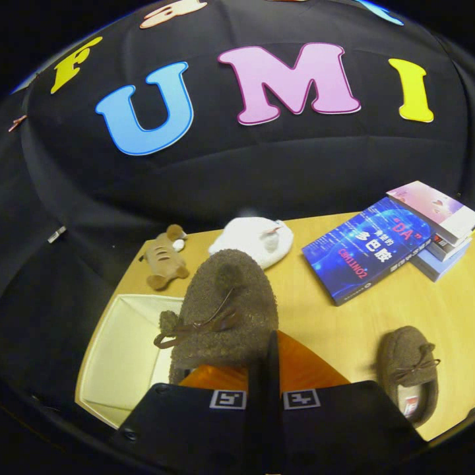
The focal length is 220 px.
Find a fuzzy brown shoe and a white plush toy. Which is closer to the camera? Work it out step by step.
Fuzzy brown shoe: at (407, 363), depth ~ 21.8 cm
White plush toy: at (260, 236), depth ~ 45.2 cm
Comparison: 21.8 < 45.2
Closer: fuzzy brown shoe
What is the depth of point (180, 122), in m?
0.484
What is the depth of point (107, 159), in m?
0.541
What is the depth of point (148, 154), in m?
0.549
